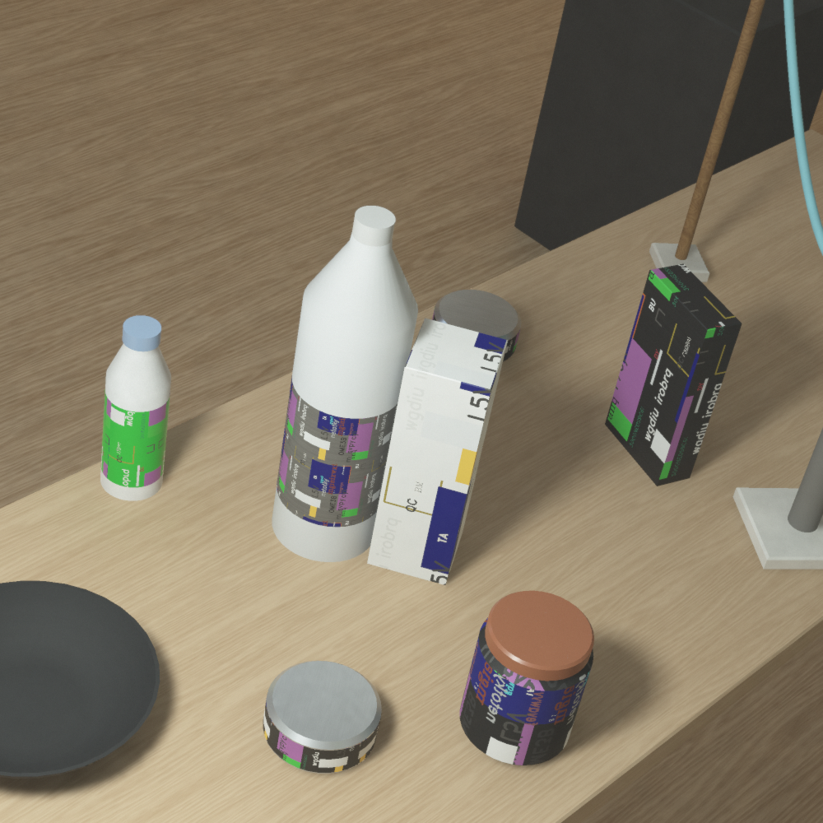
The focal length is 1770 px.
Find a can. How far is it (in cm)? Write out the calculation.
Location: (322, 717)
Opposite edges: (265, 705), (377, 728)
Size in the image = sqrt((377 - 265)**2 + (728 - 705)**2) = 114 px
Real size ~ 8.3 cm
Distance from the camera = focal length * real size / size in the image = 1770 * 8.3 / 114 = 128.9 cm
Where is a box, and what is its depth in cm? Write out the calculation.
Location: (671, 373)
Opposite edges: (644, 472), (700, 281)
Size in the image = sqrt((700 - 644)**2 + (472 - 281)**2) = 199 px
Real size ~ 18.6 cm
Distance from the camera = focal length * real size / size in the image = 1770 * 18.6 / 199 = 165.4 cm
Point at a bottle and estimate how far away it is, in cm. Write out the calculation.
Location: (136, 413)
Opposite edges: (104, 406), (168, 410)
Size in the image = sqrt((168 - 104)**2 + (410 - 406)**2) = 64 px
Real size ~ 5.1 cm
Distance from the camera = focal length * real size / size in the image = 1770 * 5.1 / 64 = 141.0 cm
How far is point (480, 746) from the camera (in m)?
1.313
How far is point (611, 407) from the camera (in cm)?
163.3
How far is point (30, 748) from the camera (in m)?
1.256
